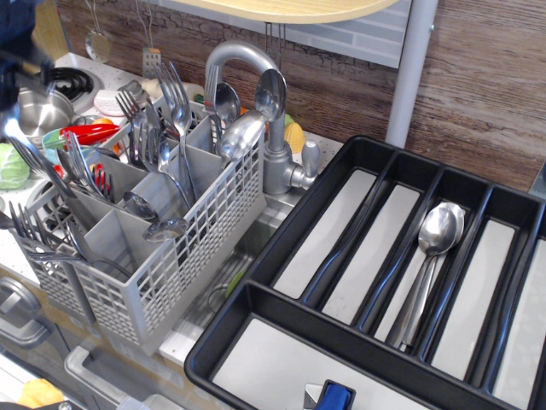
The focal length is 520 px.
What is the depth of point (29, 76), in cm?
36.2
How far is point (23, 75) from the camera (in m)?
0.361
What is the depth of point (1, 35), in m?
0.347
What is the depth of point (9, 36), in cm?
35.5
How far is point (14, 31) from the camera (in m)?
0.358
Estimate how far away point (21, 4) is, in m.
0.351
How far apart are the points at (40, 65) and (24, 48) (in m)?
0.019
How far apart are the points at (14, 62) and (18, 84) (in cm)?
1.5
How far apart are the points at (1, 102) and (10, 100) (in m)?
0.010
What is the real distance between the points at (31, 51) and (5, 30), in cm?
2.1
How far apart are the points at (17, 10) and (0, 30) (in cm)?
1.9
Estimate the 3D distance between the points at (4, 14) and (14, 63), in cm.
3.6
